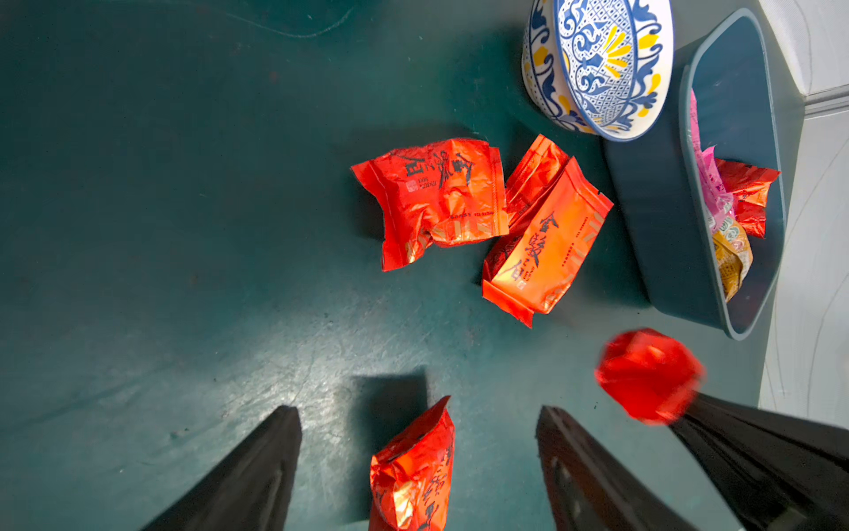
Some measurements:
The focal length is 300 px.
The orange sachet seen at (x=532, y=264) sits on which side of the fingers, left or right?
right
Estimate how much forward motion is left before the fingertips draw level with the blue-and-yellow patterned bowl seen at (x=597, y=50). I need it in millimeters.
197 millimeters
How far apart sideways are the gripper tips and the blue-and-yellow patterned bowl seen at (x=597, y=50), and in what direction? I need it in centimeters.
right 12.9 centimeters
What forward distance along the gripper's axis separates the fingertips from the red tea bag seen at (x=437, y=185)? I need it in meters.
0.090 meters
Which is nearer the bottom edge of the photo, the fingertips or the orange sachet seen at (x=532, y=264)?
the fingertips
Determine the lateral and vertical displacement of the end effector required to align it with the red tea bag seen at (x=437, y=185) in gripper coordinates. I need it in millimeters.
right 8 millimeters / up 51 millimeters
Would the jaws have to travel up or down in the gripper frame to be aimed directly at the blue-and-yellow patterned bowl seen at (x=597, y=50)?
up
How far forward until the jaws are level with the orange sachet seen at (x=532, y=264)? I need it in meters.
0.106 meters
